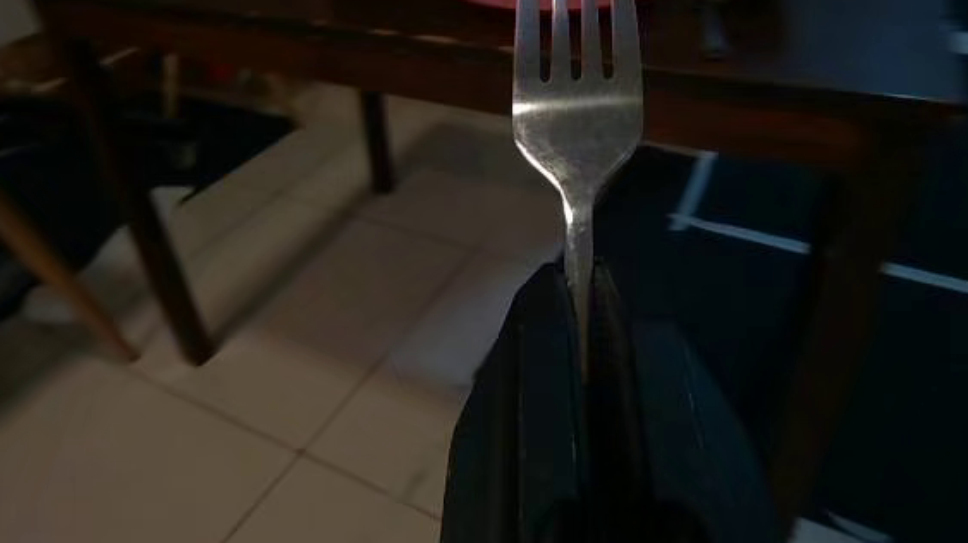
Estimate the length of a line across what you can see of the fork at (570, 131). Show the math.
Physical span ≈ 2.1 cm
Edge pixels: (514, 131), (642, 131)
Apparent span = 642 − 514 = 128 px
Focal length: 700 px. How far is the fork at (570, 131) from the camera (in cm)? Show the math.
Distance = focal length × physical span / apparent span = 700 × 2.1 / 128 = 11.5 cm
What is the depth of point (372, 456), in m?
0.961
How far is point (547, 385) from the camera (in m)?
0.074
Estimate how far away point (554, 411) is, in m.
0.071
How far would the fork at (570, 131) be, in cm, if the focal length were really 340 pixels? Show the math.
Distance = focal length × physical span / apparent span = 340 × 2.1 / 128 = 5.6 cm
